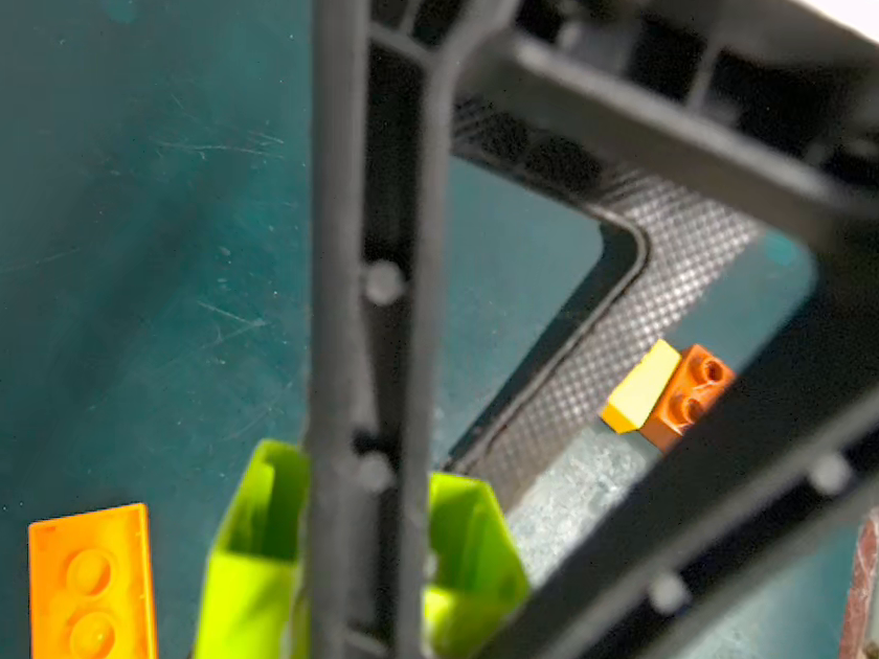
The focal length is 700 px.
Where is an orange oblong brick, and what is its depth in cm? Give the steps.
Position in the image: (91, 550)
Edges: (31, 652), (155, 648)
Apparent span = √((155 - 31)² + (652 - 648)²) = 124 px
Physical span ≈ 3.4 cm
Depth = focal length × physical span / apparent span = 700 × 3.4 / 124 = 19.2 cm
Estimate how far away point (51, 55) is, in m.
0.256
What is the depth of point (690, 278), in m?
0.087
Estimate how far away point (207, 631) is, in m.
0.071
